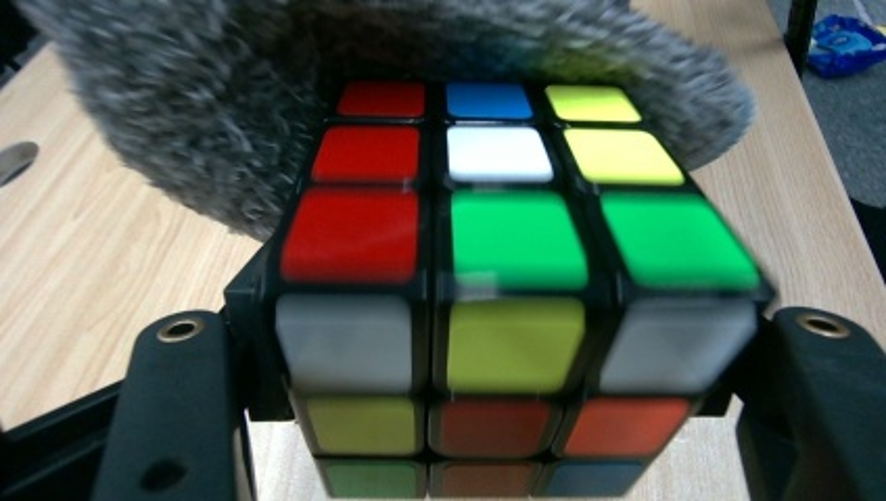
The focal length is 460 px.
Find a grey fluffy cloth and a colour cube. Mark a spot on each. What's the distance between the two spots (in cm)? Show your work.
Grey fluffy cloth: pixel (203, 76), depth ≈ 7.5 cm
Colour cube: pixel (521, 291), depth ≈ 5.6 cm
Offset across the image ≈ 6.0 cm
Depth offset = 7.5 - 5.6 = 1.9 cm
Distance = √(offset across the image² + depth offset²) = √(6.0² + 1.9²) = 6.3 cm
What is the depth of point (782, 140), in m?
0.22
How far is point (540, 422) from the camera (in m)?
0.07
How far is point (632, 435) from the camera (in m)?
0.07
